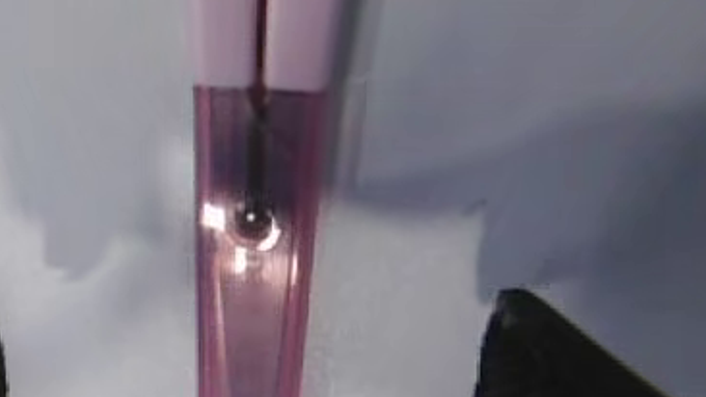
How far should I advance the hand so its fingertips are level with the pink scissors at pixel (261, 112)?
1.9 centimeters.
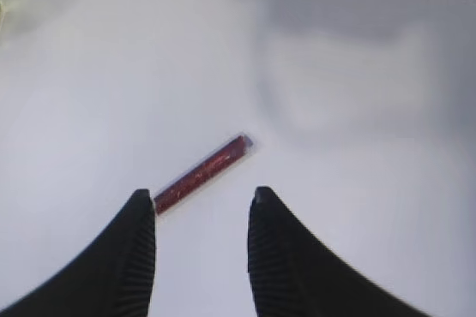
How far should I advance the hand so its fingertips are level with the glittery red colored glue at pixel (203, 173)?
16.2 centimeters.
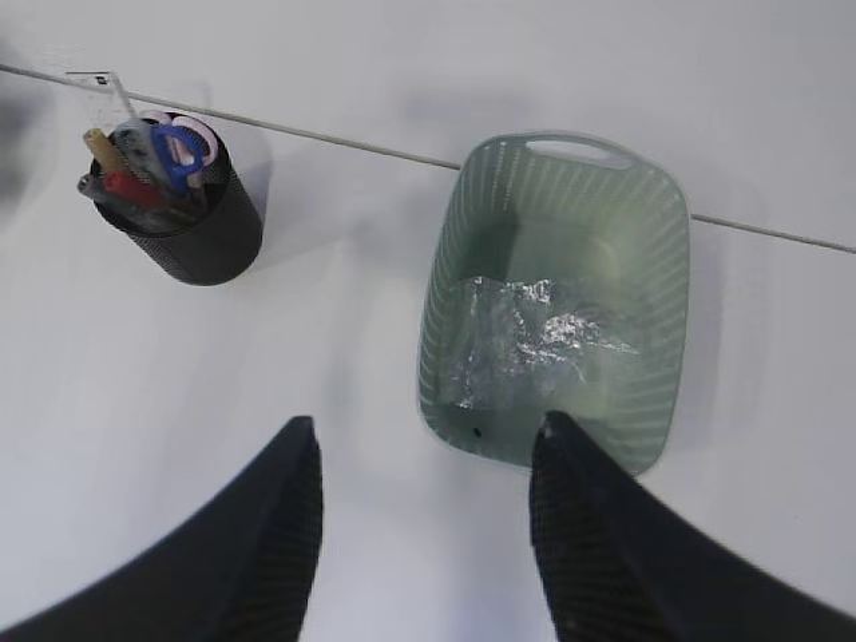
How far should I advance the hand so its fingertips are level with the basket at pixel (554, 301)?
30.0 centimeters.
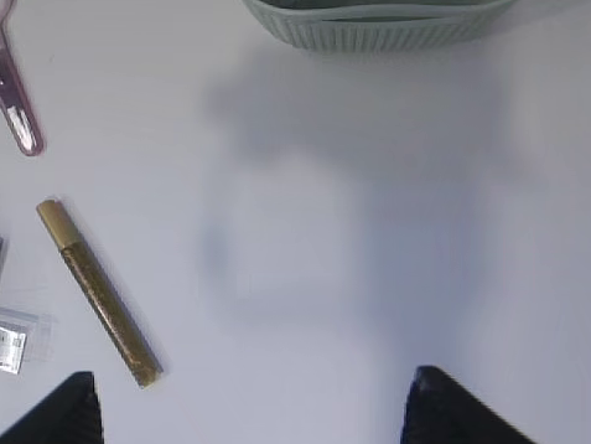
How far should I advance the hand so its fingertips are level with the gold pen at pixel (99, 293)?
23.4 centimeters.
